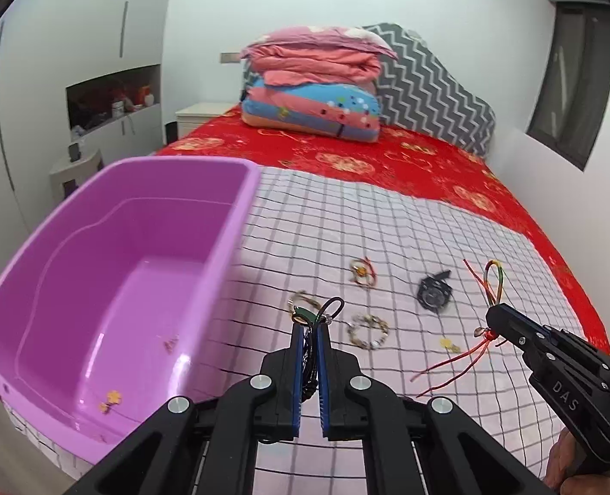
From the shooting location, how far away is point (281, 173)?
0.75m

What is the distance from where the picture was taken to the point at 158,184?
1.137 ft

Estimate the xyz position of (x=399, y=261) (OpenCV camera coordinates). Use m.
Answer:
(0.197, 0.027, 0.525)

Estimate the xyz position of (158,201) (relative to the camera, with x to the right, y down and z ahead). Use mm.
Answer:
(-228, -74, 362)

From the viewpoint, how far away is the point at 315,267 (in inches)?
18.46

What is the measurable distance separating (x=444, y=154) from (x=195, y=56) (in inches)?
79.10

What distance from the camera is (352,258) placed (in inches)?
19.94

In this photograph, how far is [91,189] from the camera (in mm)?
269

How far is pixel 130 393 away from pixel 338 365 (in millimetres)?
311

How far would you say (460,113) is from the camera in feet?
4.72

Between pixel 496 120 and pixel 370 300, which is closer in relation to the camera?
pixel 370 300

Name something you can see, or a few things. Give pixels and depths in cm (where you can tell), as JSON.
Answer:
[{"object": "red bedspread", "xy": [396, 158], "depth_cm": 110.3}, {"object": "bead bracelet", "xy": [368, 332]}, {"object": "purple tub", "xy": [241, 218], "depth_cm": 23.3}, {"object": "dark cord bracelet", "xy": [331, 307]}, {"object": "thin gold bangle", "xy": [304, 298]}, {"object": "zigzag pillow", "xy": [435, 89], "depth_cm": 138.7}]

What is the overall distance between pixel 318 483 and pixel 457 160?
1685mm

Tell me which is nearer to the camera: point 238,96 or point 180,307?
point 180,307

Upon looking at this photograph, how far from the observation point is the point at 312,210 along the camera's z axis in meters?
0.62

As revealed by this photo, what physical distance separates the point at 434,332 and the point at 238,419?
0.42m

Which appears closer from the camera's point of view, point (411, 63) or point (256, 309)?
point (256, 309)

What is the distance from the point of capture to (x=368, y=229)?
1.967 ft
